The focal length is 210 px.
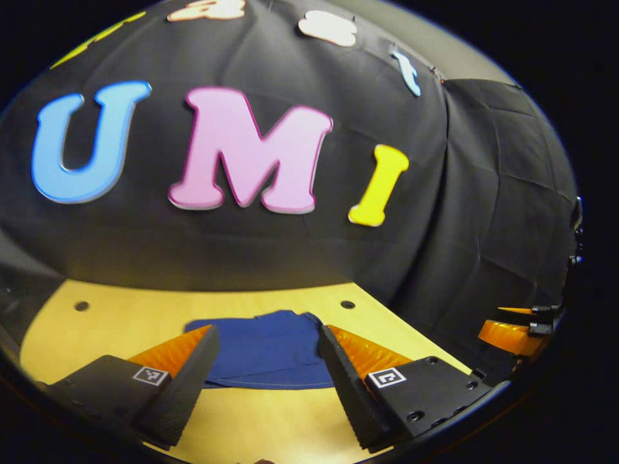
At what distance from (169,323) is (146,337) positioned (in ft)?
0.283

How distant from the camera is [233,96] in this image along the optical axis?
0.293 meters

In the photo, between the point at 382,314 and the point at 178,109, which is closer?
the point at 178,109

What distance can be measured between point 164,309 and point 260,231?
37.5 cm

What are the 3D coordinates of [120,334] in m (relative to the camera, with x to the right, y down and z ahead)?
(-0.437, 0.289, 0.276)

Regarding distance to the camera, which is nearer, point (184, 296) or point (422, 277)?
point (184, 296)

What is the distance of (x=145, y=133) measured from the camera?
9.85 inches

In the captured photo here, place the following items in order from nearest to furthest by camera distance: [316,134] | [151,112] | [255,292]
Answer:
[151,112], [316,134], [255,292]

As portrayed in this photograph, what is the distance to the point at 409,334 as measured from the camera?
523mm

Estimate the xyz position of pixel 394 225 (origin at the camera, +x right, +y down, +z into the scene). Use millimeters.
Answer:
(310, -28, 706)

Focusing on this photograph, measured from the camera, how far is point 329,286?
733 millimetres

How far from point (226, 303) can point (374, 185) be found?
58.5 cm

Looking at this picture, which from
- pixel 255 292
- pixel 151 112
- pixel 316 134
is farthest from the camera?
pixel 255 292

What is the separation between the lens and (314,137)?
0.416 meters

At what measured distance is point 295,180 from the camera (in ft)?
1.461

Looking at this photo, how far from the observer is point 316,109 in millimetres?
388

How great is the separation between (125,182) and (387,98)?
2.325 ft

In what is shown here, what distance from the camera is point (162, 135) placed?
0.270 metres

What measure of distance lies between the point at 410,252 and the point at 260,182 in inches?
26.48

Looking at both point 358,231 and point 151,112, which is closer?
point 151,112

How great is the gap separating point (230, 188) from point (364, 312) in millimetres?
575

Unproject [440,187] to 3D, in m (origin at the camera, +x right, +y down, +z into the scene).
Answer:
(0.570, -0.210, 0.740)

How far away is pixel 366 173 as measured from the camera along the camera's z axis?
1.787 feet
